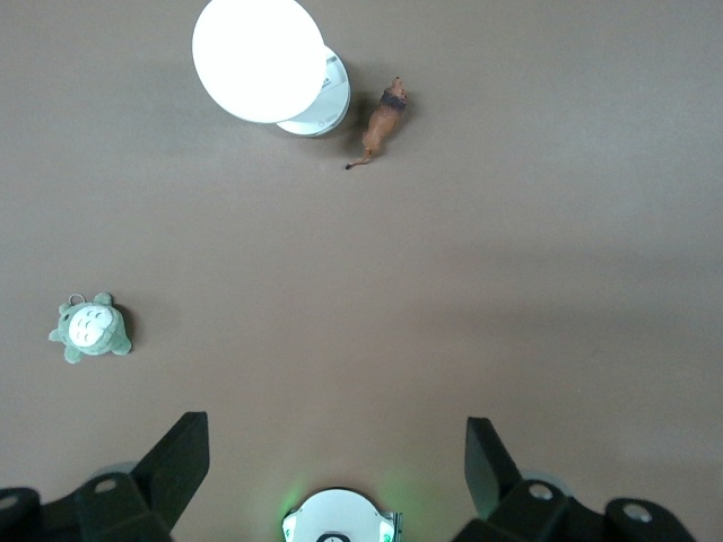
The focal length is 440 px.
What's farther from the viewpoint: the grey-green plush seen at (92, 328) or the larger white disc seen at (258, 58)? grey-green plush
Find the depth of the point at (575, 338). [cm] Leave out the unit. 66.9
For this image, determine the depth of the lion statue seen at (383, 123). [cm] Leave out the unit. 55.3
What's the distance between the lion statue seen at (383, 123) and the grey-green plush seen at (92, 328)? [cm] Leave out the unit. 49.6
